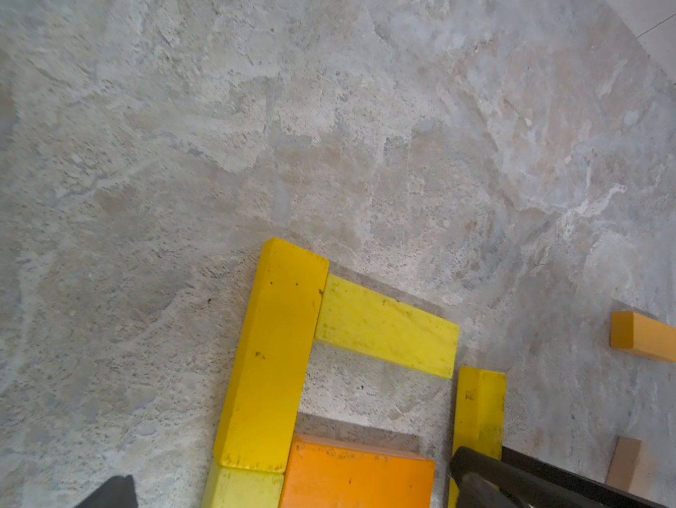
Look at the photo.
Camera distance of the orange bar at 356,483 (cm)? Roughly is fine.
About 15 centimeters.
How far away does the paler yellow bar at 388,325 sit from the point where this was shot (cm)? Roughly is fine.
16 centimeters, roughly.
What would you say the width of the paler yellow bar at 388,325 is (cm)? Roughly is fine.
Around 3 centimeters across.
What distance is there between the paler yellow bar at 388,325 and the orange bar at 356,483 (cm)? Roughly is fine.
~7 centimeters
